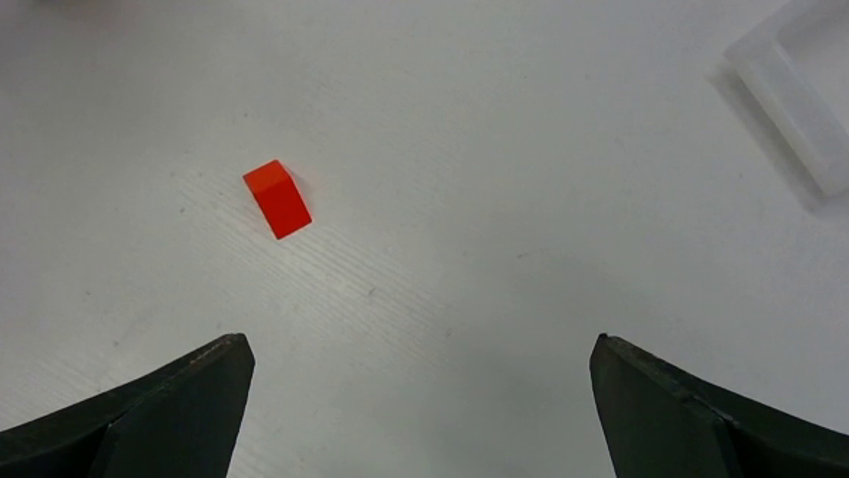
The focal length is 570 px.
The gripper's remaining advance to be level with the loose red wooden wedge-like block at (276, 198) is 174 millimeters.
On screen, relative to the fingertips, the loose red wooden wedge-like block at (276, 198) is higher.
